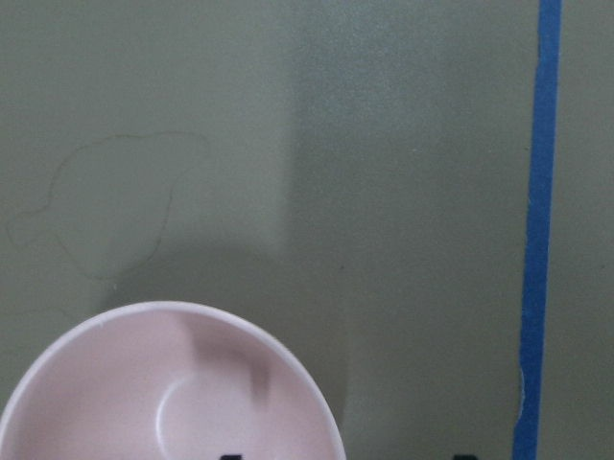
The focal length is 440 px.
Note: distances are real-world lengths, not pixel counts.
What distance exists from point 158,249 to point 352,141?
10.5 centimetres

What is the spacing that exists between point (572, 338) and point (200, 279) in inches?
6.63

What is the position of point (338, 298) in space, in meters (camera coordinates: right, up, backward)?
(0.014, -0.032, -0.202)

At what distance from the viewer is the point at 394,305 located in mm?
200

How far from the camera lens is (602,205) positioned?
0.644 feet

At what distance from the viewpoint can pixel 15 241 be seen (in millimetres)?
216

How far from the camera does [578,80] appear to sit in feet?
0.659

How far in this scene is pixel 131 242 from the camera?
0.211 m

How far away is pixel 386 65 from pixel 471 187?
0.069 metres

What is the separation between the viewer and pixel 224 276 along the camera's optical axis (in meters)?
0.207

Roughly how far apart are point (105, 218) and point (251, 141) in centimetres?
8.0

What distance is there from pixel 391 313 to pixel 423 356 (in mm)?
23

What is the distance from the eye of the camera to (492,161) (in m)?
0.201

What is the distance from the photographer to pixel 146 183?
0.698 ft

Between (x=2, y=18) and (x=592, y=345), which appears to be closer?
(x=592, y=345)

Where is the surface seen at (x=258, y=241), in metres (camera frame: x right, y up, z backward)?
(-0.023, -0.006, -0.207)

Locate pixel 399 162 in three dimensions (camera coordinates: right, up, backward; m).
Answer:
(0.043, 0.030, -0.204)

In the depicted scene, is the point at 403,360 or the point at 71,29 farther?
the point at 71,29

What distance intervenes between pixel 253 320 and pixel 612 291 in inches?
6.29

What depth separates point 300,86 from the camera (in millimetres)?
210

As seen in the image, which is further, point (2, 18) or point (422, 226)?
point (2, 18)
